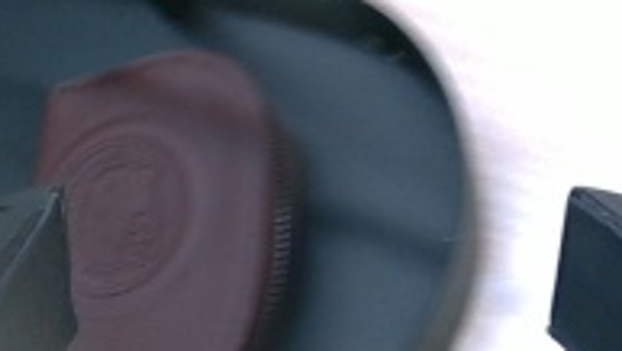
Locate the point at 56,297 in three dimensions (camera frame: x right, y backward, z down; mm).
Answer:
(-34, -90, 16)

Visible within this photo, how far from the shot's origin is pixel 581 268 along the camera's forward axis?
97mm

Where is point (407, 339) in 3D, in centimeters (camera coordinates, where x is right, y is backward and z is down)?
(2.5, -18.4, 4.3)

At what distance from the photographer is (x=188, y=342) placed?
178 millimetres

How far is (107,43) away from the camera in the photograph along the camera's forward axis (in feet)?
0.883

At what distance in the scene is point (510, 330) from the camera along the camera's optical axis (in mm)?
178

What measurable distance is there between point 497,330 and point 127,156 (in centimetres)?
11.3

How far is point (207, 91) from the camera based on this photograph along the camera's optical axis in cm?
20.3

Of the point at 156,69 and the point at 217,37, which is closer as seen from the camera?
the point at 156,69

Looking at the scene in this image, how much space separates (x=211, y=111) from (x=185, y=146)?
1.3 cm

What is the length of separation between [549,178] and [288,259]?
0.073m

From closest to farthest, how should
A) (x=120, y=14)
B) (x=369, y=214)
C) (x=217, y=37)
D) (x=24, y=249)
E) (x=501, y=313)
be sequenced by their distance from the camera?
1. (x=24, y=249)
2. (x=501, y=313)
3. (x=369, y=214)
4. (x=217, y=37)
5. (x=120, y=14)

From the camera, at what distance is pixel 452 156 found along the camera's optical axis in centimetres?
19.9

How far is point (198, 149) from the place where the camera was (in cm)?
19.7

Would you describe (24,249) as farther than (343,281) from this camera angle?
No

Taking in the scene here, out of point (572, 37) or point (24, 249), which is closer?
point (24, 249)

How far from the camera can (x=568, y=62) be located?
0.662ft

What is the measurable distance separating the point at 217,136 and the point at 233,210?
0.023m

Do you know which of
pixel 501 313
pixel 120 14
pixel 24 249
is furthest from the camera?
pixel 120 14

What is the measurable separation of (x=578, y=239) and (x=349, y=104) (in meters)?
0.126

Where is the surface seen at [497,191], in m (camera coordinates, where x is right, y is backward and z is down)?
(0.050, -0.193, 0.004)

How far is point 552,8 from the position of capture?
0.211m

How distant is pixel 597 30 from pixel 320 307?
0.358ft
